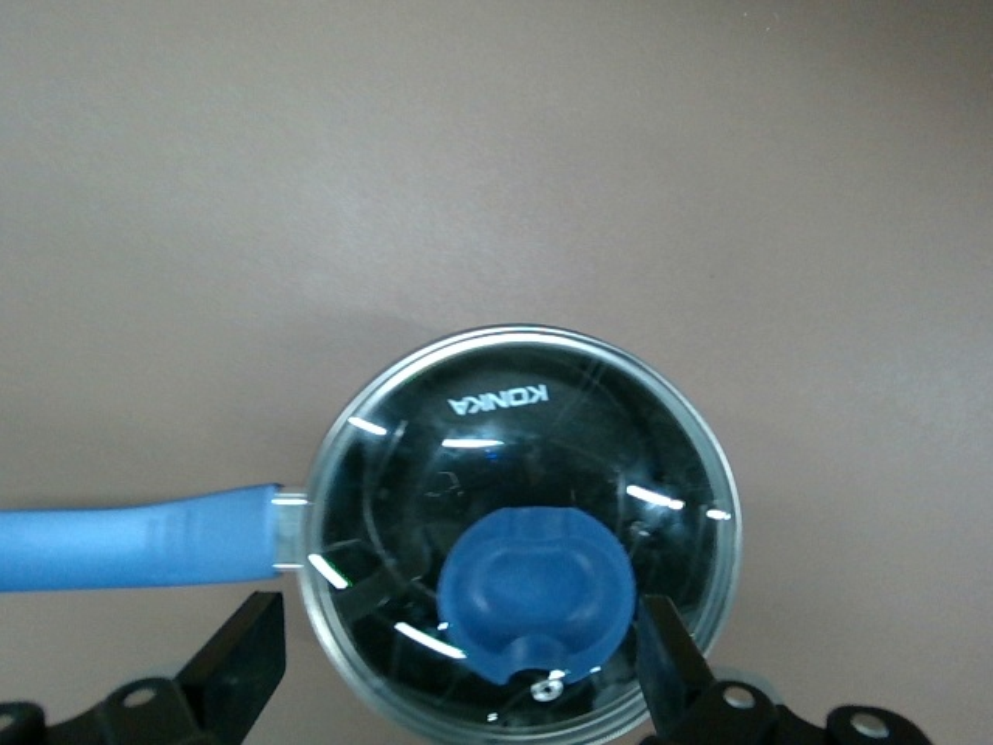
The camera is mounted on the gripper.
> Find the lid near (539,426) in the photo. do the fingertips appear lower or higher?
Lower.
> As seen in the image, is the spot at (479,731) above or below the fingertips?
Below.
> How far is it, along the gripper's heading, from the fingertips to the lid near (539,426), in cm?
6.0 cm.
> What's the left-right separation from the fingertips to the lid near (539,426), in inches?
0.9 in right.
